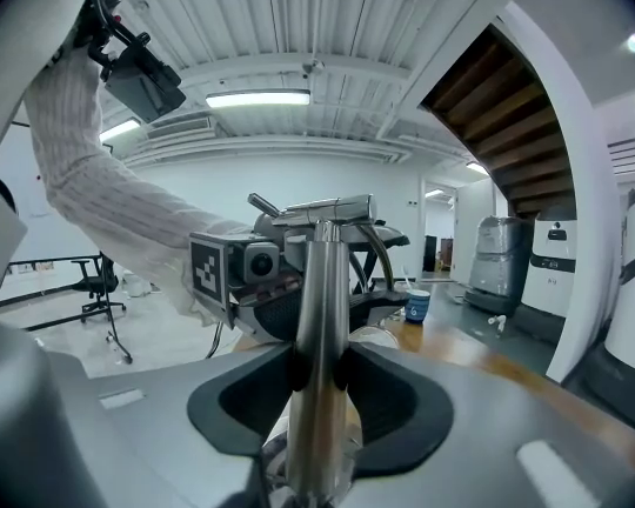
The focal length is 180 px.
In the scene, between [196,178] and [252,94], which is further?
[196,178]

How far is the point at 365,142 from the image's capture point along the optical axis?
90.65 inches

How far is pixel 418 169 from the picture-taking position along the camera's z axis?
2.734 metres

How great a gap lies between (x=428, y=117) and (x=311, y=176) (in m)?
1.830

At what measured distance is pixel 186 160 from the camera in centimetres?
244.8

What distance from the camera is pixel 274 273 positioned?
12.5cm

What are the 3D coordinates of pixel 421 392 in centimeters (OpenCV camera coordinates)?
(3.6, 4.8, 4.7)

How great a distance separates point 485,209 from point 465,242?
716 millimetres

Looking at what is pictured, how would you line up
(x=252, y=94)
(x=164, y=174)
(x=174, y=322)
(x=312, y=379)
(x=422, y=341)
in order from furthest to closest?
1. (x=164, y=174)
2. (x=174, y=322)
3. (x=252, y=94)
4. (x=422, y=341)
5. (x=312, y=379)

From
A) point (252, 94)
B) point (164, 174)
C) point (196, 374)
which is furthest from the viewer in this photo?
point (164, 174)

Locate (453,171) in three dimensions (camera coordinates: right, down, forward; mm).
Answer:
(2674, -1630, 2785)

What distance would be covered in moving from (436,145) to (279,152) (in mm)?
2425

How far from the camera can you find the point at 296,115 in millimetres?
2025

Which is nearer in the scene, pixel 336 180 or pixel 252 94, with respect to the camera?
pixel 252 94

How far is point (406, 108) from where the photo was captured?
1563 mm

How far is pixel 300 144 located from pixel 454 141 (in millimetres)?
2343

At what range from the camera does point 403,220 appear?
279.9cm

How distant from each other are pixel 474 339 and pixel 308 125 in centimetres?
285.7

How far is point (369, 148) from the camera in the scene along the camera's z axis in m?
2.348

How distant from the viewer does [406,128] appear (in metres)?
2.009

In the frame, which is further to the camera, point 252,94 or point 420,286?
point 420,286

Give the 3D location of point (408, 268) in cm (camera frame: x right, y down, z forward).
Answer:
(159.3, 26.2, 289.6)

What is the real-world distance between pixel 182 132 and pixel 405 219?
3794 millimetres
